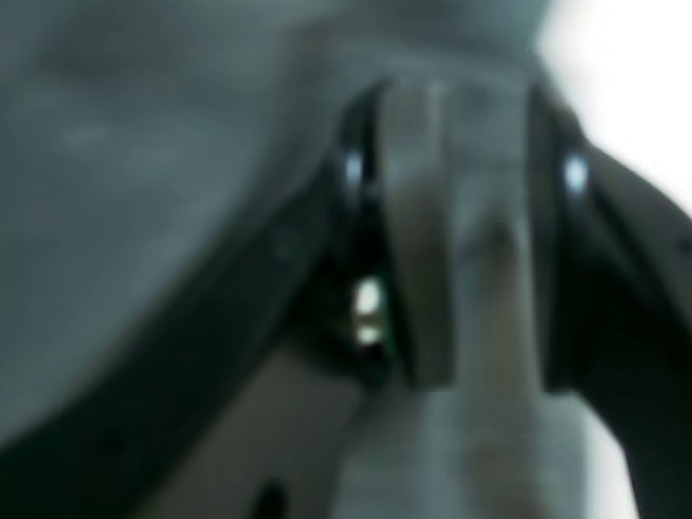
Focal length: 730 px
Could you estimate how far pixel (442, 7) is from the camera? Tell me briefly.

From the viewpoint of this photo, pixel (442, 7) is 131mm away.

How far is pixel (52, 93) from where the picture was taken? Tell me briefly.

By my estimate, pixel (52, 93) is 138mm from the camera.

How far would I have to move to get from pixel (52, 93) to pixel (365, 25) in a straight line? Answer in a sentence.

The actual distance between pixel (52, 93) and pixel (365, 25) is close to 56mm.

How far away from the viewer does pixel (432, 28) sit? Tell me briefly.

Along the camera's viewing axis, pixel (432, 28) is 132mm out.

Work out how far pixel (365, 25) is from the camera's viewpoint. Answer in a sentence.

The distance from the camera to pixel (365, 25) comes out to 133mm.

